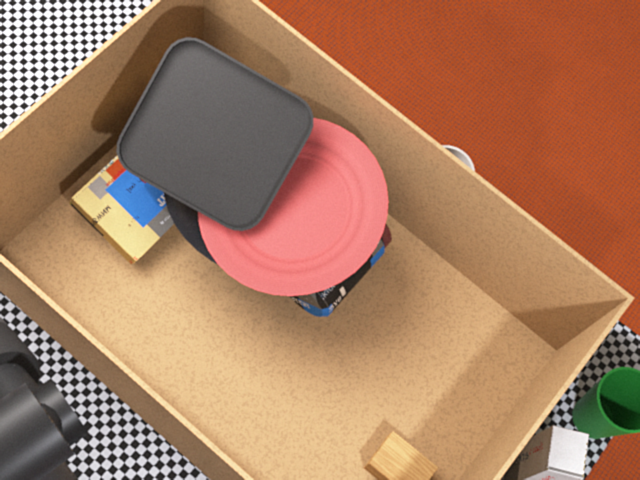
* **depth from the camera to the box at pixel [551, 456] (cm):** 97.1
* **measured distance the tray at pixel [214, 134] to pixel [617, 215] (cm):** 135.5
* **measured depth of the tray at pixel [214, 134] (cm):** 105.6
